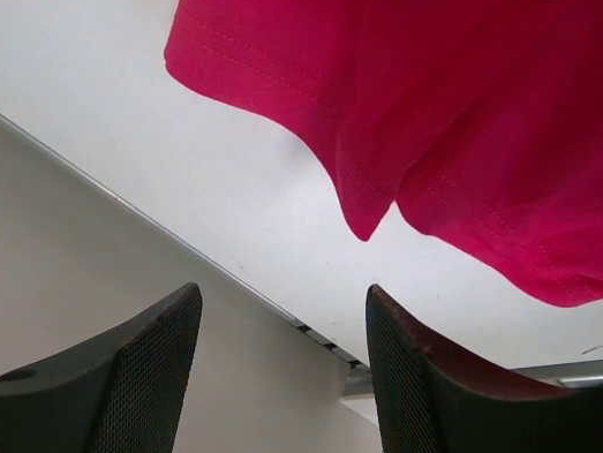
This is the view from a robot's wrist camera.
* **the crimson hem at x=437, y=107 depth (from camera):** 5 in
* **straight-line distance the point at x=349, y=282 to the crimson hem at x=437, y=107:** 6 in
* **which farther the point at x=394, y=82 vs the point at x=349, y=282:** the point at x=349, y=282
* **the point at x=127, y=402 depth value:** 3 in
